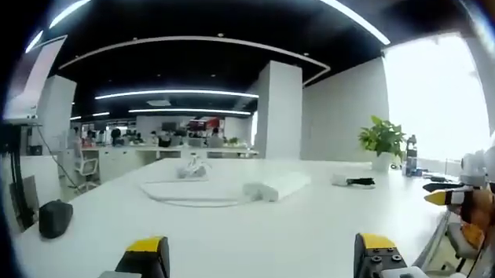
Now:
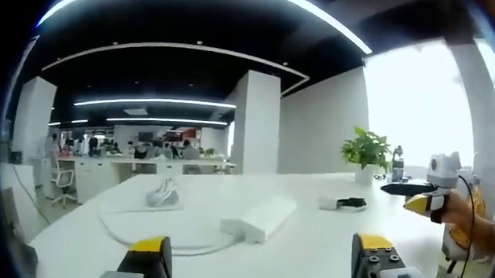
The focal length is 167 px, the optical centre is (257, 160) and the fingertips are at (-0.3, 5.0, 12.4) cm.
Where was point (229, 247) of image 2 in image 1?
[247, 203]
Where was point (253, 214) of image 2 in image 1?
[270, 181]
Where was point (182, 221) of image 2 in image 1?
[208, 187]
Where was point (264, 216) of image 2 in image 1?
[280, 183]
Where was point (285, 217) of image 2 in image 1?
[300, 187]
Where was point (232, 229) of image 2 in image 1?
[252, 191]
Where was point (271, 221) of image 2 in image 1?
[286, 188]
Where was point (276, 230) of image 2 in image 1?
[290, 194]
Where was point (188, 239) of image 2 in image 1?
[213, 195]
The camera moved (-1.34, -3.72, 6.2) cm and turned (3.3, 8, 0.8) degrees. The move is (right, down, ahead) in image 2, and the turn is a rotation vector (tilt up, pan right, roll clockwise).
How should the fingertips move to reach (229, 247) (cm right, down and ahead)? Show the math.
Match in image 1: (247, 203)
Lens distortion: too large to triangulate
Depth by eye ≈ 23.1 cm
Right of the camera ≈ -4.4 cm
Down from the camera ≈ 13.7 cm
Offset = (right, down, depth) - fingertips = (-4.4, 13.7, 23.1) - (-0.3, 5.0, 12.4) = (-4.1, 8.7, 10.7) cm
Between the fingers? no
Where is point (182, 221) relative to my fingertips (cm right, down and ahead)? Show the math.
Match in image 1: (208, 187)
Lens distortion: too large to triangulate
Depth by eye ≈ 31.5 cm
Right of the camera ≈ -16.1 cm
Down from the camera ≈ 13.1 cm
Offset = (right, down, depth) - fingertips = (-16.1, 13.1, 31.5) - (-0.3, 5.0, 12.4) = (-15.8, 8.1, 19.1) cm
Between the fingers? no
